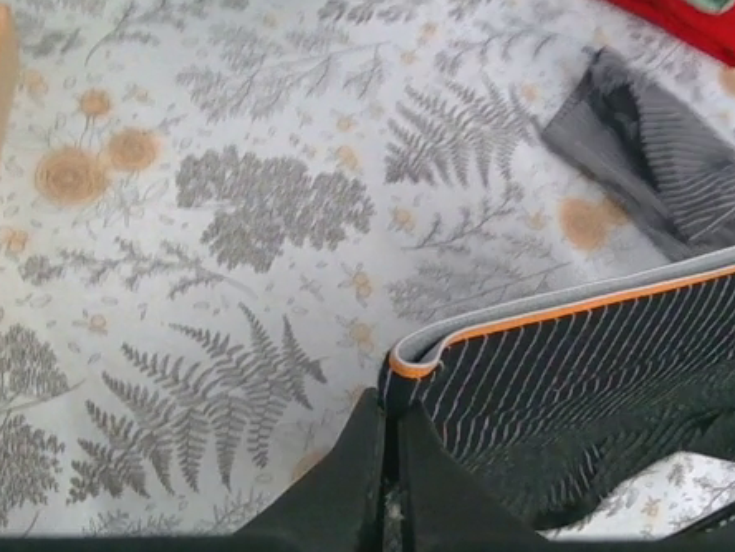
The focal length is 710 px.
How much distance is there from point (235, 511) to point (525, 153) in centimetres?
34.7

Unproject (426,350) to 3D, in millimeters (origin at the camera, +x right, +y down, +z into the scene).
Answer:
(11, 15, 137)

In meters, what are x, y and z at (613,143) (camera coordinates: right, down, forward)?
(0.206, -0.110, 0.590)

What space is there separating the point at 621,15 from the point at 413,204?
0.33 meters

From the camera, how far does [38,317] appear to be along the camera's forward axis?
401mm

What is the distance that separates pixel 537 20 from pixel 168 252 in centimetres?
39.1

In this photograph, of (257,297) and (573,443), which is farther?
(257,297)

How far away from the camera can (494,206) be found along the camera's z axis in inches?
20.99

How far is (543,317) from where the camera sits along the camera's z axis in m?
0.15

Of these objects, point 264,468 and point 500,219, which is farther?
point 500,219

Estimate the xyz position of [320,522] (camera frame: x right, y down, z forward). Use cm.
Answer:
(-0.5, 2.8, 8.0)

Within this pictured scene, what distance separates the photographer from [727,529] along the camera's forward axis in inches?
19.27

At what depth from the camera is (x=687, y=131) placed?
0.58 meters

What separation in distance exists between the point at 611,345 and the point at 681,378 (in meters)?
0.05

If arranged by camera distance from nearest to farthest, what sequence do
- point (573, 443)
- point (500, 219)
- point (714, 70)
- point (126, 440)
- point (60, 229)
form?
point (573, 443) → point (126, 440) → point (60, 229) → point (500, 219) → point (714, 70)

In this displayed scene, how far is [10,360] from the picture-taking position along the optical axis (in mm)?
388

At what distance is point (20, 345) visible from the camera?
0.39 meters

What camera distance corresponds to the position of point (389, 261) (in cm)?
48.6

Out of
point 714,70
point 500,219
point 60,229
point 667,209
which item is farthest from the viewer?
point 714,70

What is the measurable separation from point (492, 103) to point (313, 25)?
0.15m

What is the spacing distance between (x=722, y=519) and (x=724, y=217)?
0.24 metres

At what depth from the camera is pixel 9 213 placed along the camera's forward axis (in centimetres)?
41.8

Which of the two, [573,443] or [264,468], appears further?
[264,468]
